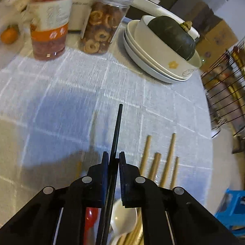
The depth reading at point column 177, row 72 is 19 cm.
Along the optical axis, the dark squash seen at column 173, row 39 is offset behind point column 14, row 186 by 6 cm.
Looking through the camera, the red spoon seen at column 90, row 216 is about 11 cm away.
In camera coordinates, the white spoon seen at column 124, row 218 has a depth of 13 cm.
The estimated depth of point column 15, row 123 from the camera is 11 cm.
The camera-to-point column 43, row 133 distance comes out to 12 cm.
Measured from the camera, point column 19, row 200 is 9 cm away.
